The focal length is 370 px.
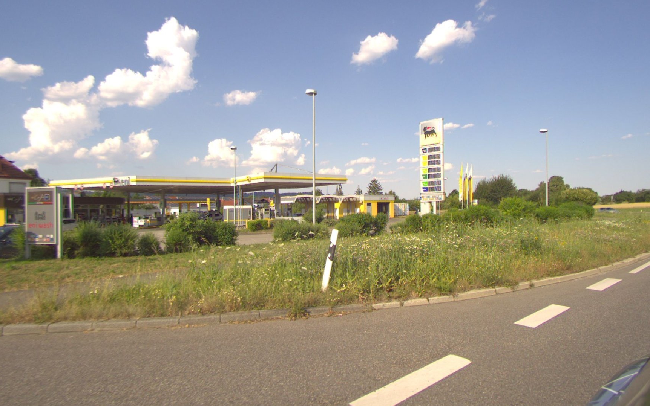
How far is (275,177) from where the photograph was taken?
1560 inches

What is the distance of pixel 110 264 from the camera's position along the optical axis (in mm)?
8824

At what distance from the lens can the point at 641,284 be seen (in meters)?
7.18

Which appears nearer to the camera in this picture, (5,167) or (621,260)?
(621,260)

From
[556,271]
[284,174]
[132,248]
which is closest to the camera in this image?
[556,271]

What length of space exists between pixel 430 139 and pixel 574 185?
1676 inches

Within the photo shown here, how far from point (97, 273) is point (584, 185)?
204 ft

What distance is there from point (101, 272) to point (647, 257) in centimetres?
1434

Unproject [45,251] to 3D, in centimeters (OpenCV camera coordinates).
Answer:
(-845, 141, 1103)

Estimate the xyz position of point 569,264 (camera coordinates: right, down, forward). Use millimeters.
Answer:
(5213, 1272, 8161)

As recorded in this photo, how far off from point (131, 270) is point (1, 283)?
2.23 meters

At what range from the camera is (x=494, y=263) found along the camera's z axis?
24.6ft

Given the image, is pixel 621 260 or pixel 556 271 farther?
pixel 621 260

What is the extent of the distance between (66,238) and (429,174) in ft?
63.5

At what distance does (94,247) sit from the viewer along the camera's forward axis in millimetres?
11648

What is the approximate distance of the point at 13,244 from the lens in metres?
11.2

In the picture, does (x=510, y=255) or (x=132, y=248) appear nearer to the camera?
(x=510, y=255)

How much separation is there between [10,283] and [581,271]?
11.5 metres

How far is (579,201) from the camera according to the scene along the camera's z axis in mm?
48374

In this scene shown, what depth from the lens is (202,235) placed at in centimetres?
1461

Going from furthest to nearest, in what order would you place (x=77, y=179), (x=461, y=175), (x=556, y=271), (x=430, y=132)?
(x=461, y=175) > (x=77, y=179) > (x=430, y=132) > (x=556, y=271)

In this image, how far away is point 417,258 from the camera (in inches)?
269

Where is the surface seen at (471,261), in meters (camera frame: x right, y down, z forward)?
(3.02, 1.17, 7.81)
